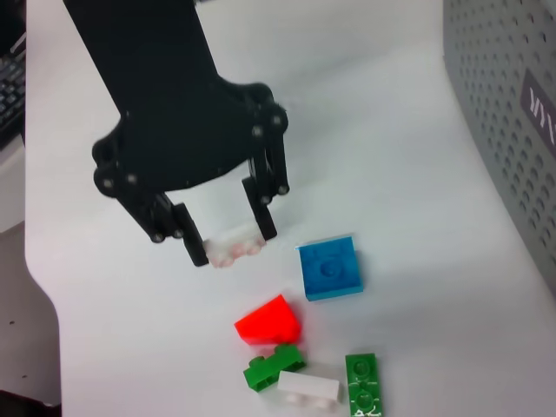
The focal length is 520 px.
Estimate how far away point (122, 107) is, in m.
0.195
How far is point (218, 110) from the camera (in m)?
0.202
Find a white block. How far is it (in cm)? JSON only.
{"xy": [315, 391], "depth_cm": 26.5}
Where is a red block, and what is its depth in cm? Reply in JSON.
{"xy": [273, 323], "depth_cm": 28.7}
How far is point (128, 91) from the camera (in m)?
0.190
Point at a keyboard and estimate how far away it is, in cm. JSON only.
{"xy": [14, 64], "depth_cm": 76.7}
